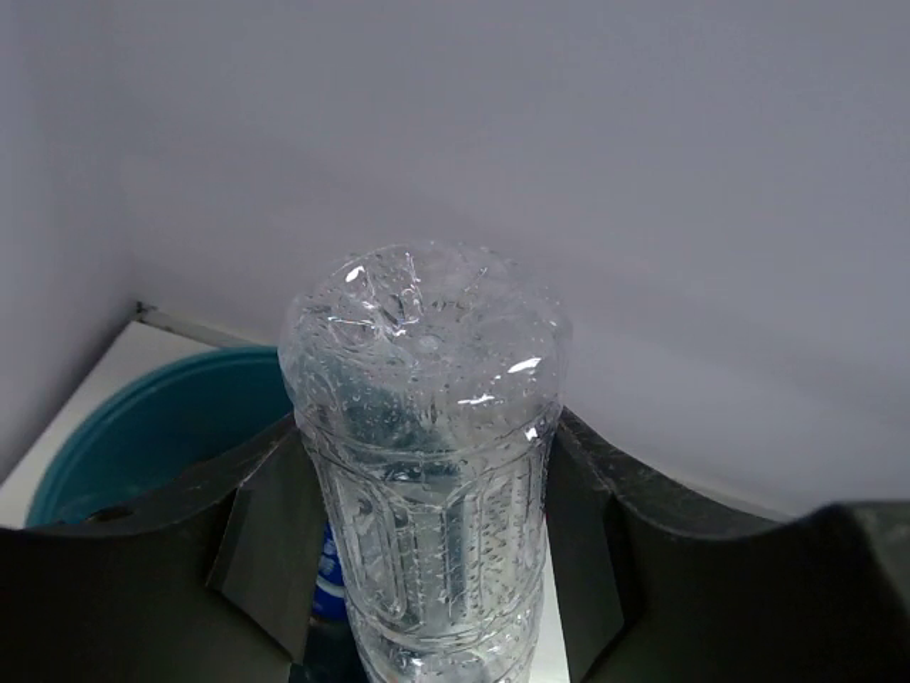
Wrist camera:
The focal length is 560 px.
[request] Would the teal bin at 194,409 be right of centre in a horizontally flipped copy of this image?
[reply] yes
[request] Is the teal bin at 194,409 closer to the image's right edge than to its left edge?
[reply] no
